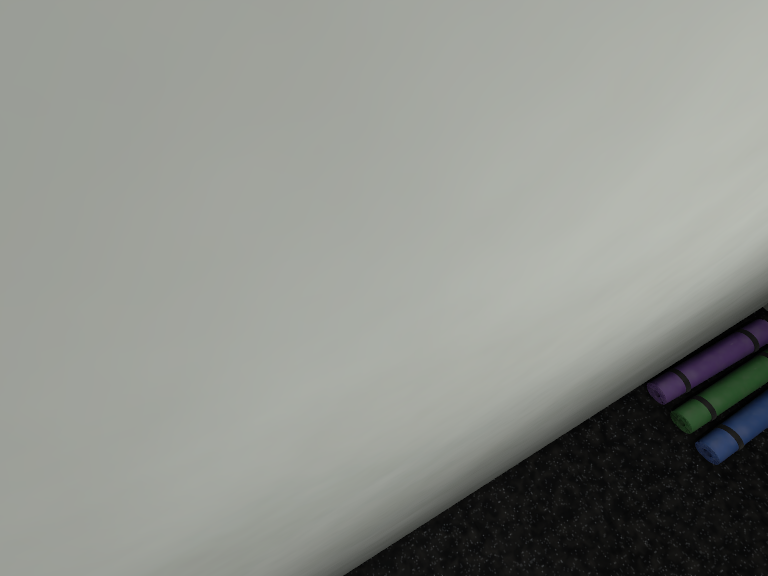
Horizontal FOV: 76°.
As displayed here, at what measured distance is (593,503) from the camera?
2.070 metres

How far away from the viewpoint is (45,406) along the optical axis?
0.115 m

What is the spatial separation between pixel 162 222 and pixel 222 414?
0.320 ft

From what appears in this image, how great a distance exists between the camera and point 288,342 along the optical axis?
15.2cm

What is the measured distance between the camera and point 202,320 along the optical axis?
0.120m

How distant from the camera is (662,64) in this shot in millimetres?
135

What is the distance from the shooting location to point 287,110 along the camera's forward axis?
8.4 cm

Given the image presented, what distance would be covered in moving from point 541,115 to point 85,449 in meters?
0.154

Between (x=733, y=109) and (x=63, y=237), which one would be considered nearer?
(x=63, y=237)

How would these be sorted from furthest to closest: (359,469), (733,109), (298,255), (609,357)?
(609,357) > (359,469) > (733,109) > (298,255)

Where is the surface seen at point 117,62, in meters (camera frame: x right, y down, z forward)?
(-0.035, -0.029, 0.065)

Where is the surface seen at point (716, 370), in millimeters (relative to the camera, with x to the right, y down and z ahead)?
(1460, 362, 2173)

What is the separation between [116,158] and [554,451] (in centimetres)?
236.2

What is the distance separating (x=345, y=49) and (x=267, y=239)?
4.4 cm

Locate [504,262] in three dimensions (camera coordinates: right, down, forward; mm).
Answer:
(47, -10, 191)

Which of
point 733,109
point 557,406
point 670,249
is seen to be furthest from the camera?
point 557,406

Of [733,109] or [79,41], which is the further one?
[733,109]

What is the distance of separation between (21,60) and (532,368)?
15.95 inches

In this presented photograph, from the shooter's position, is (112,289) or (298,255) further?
(298,255)

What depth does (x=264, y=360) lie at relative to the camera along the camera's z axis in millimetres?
153

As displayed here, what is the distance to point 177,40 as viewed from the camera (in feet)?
0.218

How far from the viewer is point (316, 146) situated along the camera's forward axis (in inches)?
3.71

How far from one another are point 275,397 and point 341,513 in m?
0.391
